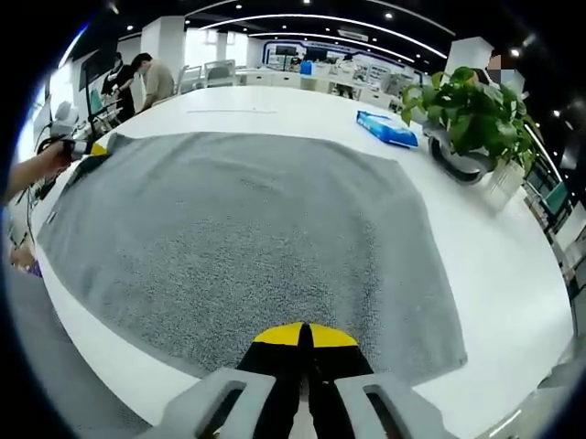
[INFO] range to the blue packet located at (386, 128) (cm): 37
[INFO] point (185, 144) distance from lens (cm): 27
[INFO] 3D distance between the grey towel located at (238, 229) and the blue packet located at (386, 128) (cm): 41
[INFO] farther one between the grey towel located at (238, 229) and point (392, 201): point (392, 201)
[INFO] point (212, 239) distance from viewpoint (cm): 15
[INFO] viewer distance to point (225, 136) (cm): 29
[INFO] point (289, 286) observed depth (cm): 13
